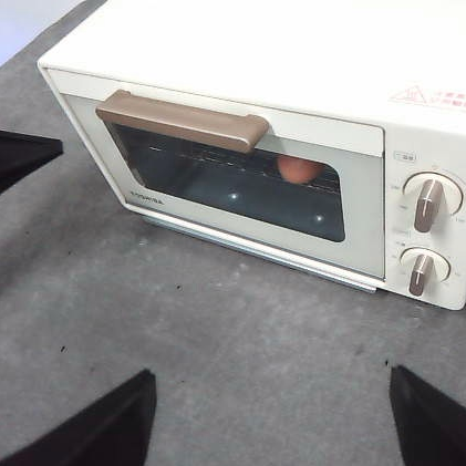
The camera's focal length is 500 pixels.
Tell me whether the toaster oven seen at (335, 141) is left or right of the end effector. Answer in JSON.
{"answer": "right"}
Tell me whether the tan handle seen at (230, 132) is left or right of the end effector. Answer in JSON.
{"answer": "left"}
Tell me whether the egg seen at (297, 171) is left or right of the end effector. Answer in JSON.
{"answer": "right"}
how far do the fingers have to go forward to get to the egg seen at (297, 171)
Measure in inches. No need to be exact. Answer in JSON.
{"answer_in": 12}
After going 20 in forward, am I still short of the toaster oven seen at (335, 141)? Answer in JSON.
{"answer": false}
